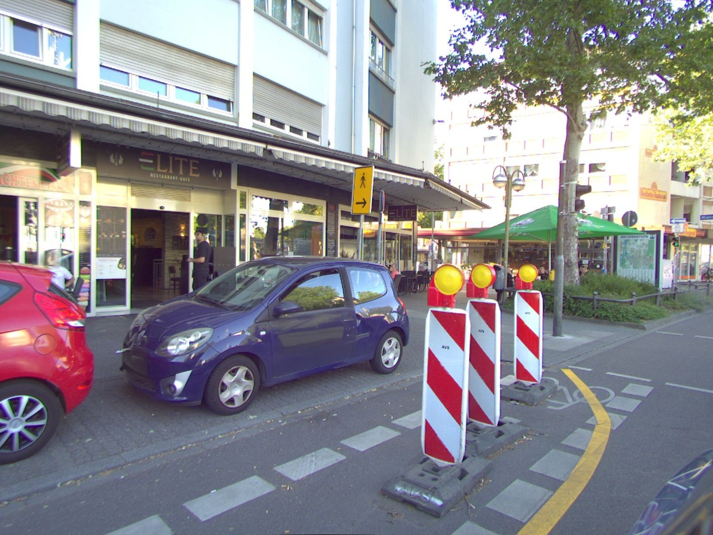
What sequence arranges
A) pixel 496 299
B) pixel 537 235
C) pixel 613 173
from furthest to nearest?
pixel 613 173 > pixel 537 235 > pixel 496 299

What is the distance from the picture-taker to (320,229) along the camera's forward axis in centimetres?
1365

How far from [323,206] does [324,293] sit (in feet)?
26.5

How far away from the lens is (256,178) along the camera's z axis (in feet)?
36.3

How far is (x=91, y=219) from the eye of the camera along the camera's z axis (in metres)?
8.37

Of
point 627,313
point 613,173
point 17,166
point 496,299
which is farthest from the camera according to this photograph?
point 613,173

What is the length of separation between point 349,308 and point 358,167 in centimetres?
411

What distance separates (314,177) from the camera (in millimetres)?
12688

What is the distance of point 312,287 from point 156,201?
536 centimetres

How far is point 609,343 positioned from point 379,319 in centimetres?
517

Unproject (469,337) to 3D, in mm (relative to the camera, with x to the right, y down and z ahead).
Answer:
(2091, 1259, 8415)

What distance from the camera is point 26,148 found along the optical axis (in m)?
7.54

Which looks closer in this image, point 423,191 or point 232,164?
point 232,164

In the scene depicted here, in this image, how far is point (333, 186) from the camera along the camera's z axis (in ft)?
45.5

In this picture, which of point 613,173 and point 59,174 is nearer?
point 59,174

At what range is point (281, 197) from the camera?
1184cm

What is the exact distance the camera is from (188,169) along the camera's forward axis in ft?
31.8

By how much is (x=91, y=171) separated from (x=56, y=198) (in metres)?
0.84

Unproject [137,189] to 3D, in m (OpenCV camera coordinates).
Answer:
(-4.94, -1.69, 9.63)

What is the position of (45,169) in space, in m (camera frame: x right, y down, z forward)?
(-5.76, -1.75, 7.78)

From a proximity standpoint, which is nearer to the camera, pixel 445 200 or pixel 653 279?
pixel 653 279

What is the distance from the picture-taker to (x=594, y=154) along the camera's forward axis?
31085mm

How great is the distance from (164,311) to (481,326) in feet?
23.2
